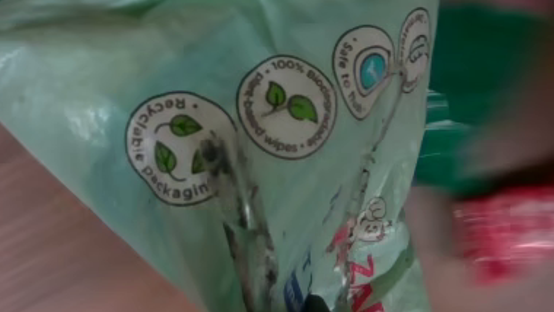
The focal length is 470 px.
Input: How far back from the lens is the point at [28, 258], in millimeters? No need to be exact.
Output: 135 mm
Input: Depth of the point at [12, 282] from the viewer, in millimeters? No need to be exact.
Output: 136 mm
Input: Based on this photo, what's the distance between the point at [301, 286] and the point at [172, 70], in millimeters? No need to be exact.
Output: 48 mm
Input: How far back from the lens is the point at [502, 31], in millimeters? No need to be exact.
Output: 152 mm
Input: If I'm looking through this camera, how far away is the point at [172, 70], in millimeters? No need to be exact.
Output: 94 mm
Input: Compare the point at [439, 146] with the point at [301, 286]: which one is closer to the camera?
Output: the point at [301, 286]
